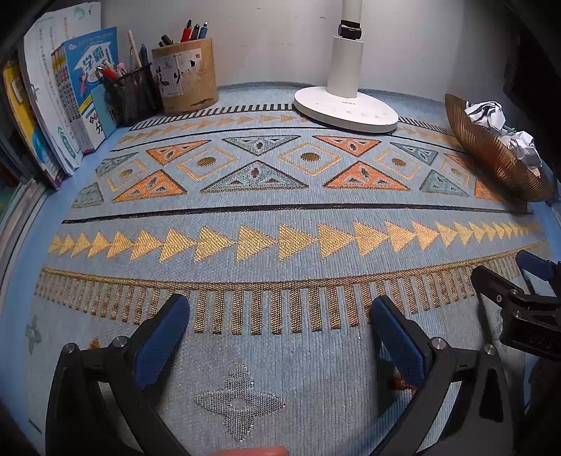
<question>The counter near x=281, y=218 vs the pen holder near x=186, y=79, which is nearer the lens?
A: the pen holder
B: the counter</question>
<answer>B: the counter</answer>
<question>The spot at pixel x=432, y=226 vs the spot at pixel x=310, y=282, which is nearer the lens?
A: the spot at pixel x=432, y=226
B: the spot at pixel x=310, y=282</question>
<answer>B: the spot at pixel x=310, y=282</answer>
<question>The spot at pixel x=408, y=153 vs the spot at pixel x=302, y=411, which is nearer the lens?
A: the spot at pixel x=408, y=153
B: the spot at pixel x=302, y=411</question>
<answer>B: the spot at pixel x=302, y=411</answer>
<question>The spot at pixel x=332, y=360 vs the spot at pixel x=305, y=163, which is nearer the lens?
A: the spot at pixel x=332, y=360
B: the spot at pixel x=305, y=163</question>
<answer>A: the spot at pixel x=332, y=360</answer>
